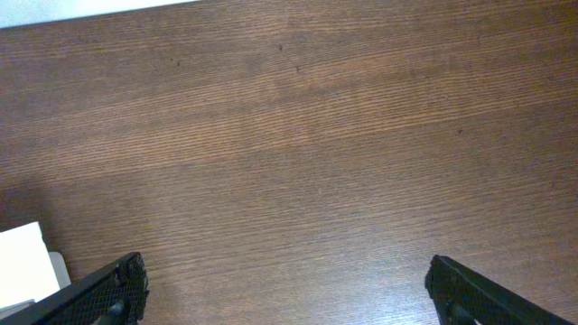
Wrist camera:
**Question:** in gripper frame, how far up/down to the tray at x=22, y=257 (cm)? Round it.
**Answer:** down by 9 cm

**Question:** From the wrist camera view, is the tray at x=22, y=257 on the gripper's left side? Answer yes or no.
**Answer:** yes

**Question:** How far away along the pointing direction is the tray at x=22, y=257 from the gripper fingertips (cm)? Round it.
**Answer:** 10 cm

